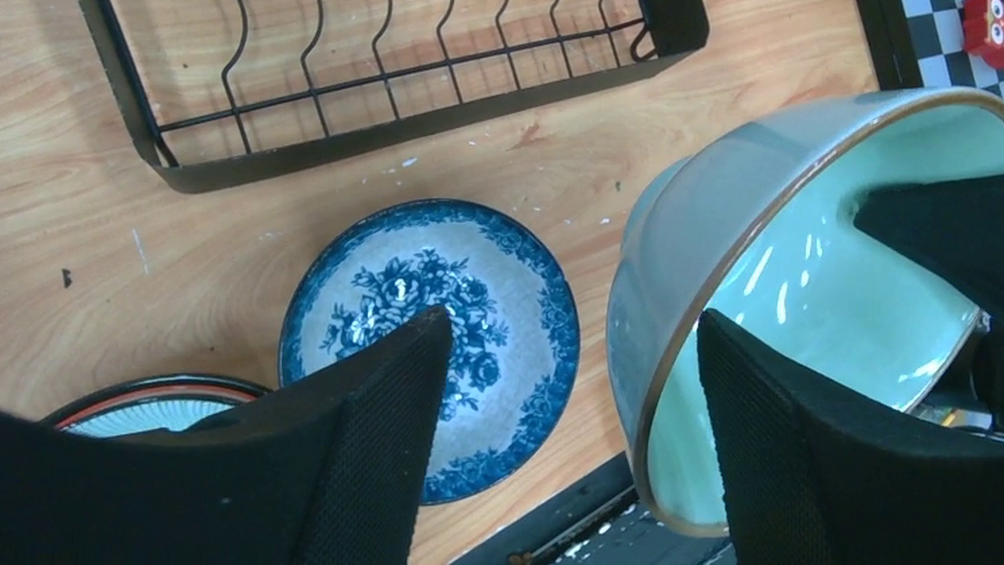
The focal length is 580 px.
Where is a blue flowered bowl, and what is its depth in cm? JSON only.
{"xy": [440, 251], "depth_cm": 26.1}
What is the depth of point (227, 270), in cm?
28.0
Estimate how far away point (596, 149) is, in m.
0.375
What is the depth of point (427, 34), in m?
0.332
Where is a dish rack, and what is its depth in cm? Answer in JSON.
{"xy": [316, 39], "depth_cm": 29.8}
